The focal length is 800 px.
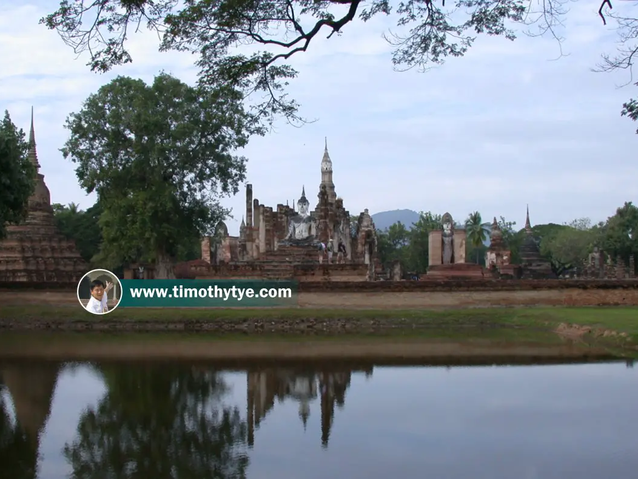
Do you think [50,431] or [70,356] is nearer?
[50,431]

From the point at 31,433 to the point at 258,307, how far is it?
15.2 metres

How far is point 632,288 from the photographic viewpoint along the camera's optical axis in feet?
84.9

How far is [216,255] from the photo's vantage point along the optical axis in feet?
144

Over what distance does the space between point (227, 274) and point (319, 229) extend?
23.9 ft

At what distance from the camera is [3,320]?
80.0 feet

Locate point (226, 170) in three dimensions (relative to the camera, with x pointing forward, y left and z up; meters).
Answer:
(33.70, 3.92, 2.90)

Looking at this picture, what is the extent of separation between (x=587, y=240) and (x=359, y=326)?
46.2m

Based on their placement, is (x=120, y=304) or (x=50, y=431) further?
(x=120, y=304)

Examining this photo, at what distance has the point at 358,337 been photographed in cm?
2131

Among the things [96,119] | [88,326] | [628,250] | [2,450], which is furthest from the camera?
[628,250]

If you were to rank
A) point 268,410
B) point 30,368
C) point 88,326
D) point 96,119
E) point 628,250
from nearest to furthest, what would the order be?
point 268,410 < point 30,368 < point 88,326 < point 96,119 < point 628,250

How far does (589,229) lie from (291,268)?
47790 millimetres

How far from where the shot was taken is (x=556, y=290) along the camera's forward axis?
85.8 ft

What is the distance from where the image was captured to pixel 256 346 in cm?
1916

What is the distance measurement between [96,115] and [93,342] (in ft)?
49.1

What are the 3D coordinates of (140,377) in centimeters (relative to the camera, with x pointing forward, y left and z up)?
(1449, 326, -251)

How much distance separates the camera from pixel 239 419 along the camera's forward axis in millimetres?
11253

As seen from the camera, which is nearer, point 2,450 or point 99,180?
point 2,450

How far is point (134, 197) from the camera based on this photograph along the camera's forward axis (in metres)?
32.6

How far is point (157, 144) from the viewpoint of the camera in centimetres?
3167

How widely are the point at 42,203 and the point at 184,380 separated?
2716 cm

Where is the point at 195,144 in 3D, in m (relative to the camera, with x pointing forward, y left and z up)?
(33.00, 5.12, 3.95)
